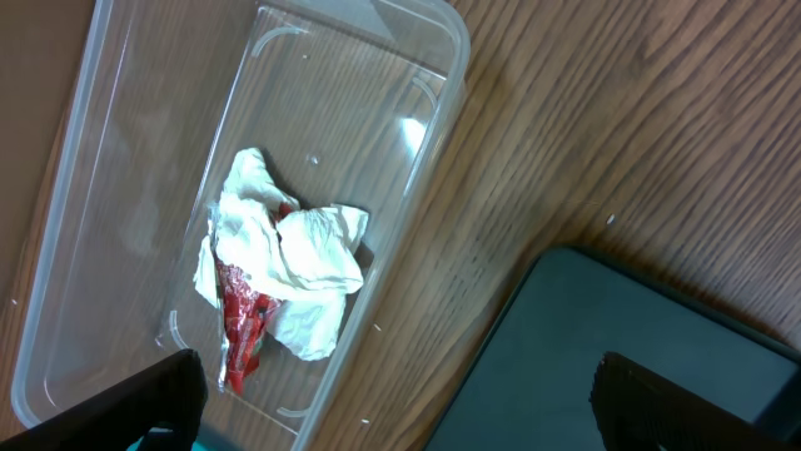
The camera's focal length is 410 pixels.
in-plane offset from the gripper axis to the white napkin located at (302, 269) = left: 6 cm, down: 6 cm
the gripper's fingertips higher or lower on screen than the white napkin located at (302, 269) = lower
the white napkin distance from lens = 26 cm
